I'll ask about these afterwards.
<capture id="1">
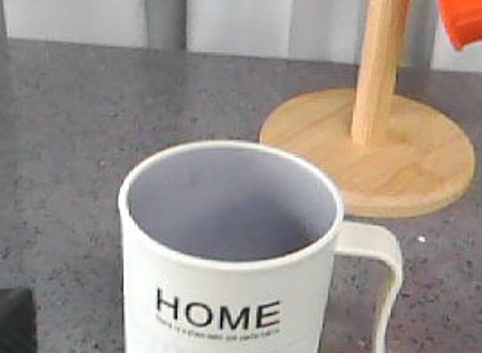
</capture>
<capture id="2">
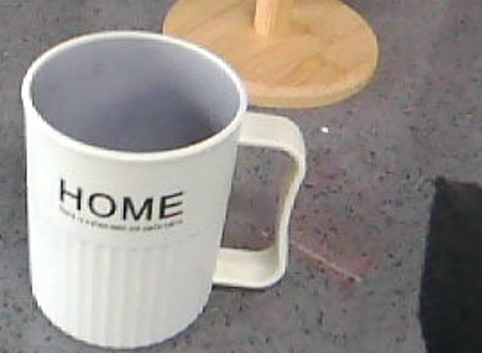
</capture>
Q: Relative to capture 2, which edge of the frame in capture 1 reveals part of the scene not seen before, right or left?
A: left
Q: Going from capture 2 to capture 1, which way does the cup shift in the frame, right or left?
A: right
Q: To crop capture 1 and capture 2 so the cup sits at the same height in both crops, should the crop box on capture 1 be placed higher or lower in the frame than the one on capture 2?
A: lower
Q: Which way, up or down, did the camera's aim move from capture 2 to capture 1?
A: up
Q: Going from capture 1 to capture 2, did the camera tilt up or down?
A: down
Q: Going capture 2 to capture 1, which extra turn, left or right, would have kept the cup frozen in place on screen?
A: right
